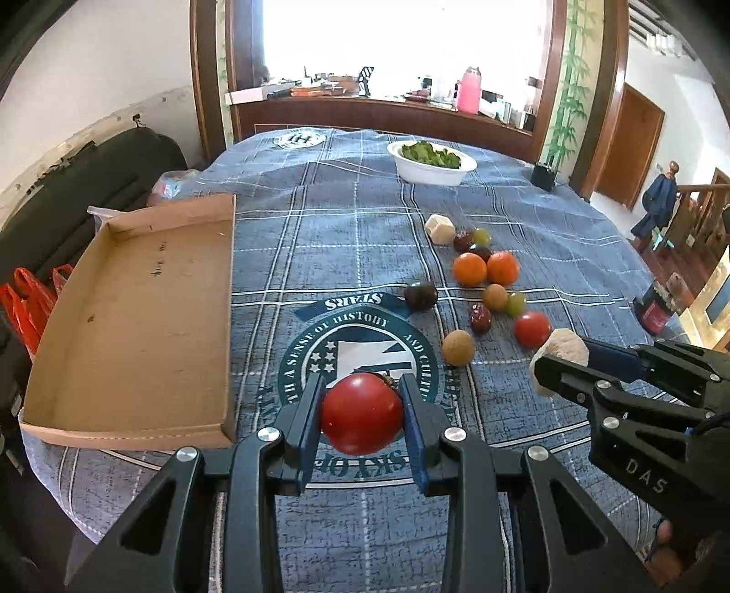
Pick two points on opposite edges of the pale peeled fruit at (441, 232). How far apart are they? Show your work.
Real span ≈ 3.9 cm
Endpoints: (431, 215), (449, 244)
Span in pixels = sqrt((449 - 431)^2 + (244 - 215)^2) = 34 px
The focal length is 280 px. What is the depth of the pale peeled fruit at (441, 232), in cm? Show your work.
Depth = focal length * real span / span in pixels = 280 * 3.9 / 34 = 32.1 cm
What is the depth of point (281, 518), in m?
0.12
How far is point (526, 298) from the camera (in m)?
0.26
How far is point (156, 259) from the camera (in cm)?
26.0
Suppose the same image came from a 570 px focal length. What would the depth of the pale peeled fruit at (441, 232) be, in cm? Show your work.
Depth = focal length * real span / span in pixels = 570 * 3.9 / 34 = 65.4 cm
